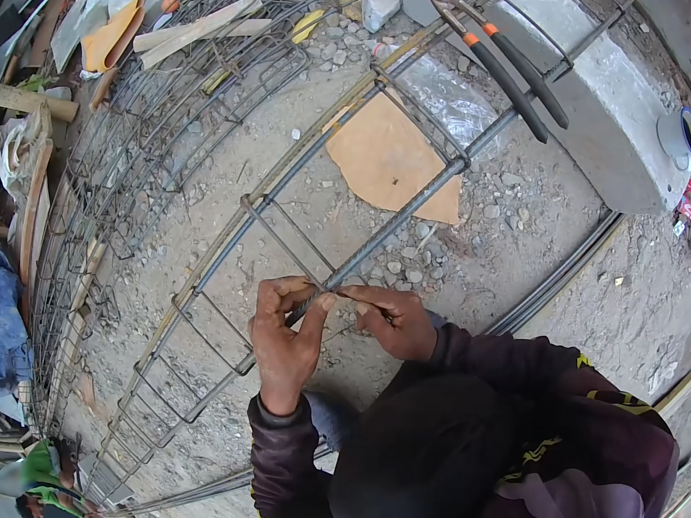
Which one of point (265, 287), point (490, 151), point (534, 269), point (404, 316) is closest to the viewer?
point (265, 287)

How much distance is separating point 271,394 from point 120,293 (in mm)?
786

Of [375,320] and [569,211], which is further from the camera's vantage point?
[569,211]

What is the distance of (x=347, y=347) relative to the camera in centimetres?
59.8

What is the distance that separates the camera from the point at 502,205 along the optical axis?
1.638ft

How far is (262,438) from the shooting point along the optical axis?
0.926 feet

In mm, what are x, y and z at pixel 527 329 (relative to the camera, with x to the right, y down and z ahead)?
(378, 147, 512)

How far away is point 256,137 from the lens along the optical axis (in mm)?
551

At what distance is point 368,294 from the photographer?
1.084 feet

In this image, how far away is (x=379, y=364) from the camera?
585 millimetres

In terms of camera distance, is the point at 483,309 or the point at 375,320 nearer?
the point at 375,320

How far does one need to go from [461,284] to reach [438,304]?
0.199ft

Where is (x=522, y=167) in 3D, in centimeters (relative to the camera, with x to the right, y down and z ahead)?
(34.4, -17.9, 47.4)

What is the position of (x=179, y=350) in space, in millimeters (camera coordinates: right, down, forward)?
(-472, 256, 701)

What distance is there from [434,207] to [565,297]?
34.7 centimetres

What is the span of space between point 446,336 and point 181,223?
622 mm

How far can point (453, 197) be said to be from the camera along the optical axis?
0.507 m

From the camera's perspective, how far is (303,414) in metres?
0.294

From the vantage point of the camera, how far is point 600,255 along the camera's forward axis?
1.483ft

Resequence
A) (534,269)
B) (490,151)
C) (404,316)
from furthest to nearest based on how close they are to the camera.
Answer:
(534,269), (490,151), (404,316)

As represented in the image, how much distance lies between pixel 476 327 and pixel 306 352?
409 millimetres

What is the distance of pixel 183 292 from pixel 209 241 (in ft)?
0.953

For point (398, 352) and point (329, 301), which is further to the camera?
point (398, 352)
